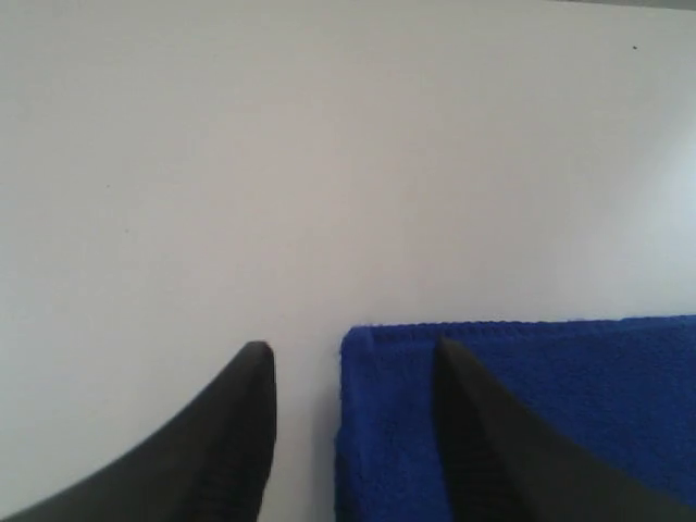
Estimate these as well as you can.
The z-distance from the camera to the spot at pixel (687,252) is 8.4 inches.
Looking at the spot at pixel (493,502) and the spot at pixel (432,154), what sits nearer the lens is the spot at pixel (493,502).
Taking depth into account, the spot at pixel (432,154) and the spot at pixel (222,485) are 7.1 inches apart.
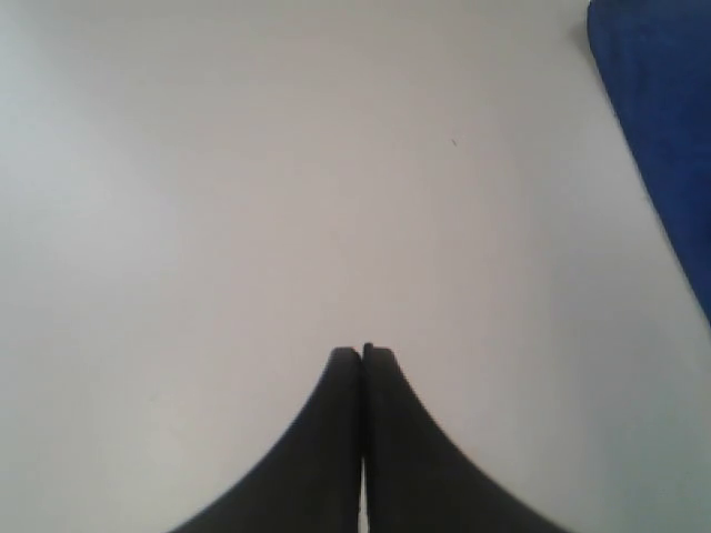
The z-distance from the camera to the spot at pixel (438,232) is 15.8 inches.
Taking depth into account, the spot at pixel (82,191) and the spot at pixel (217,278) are 5.2 inches apart.
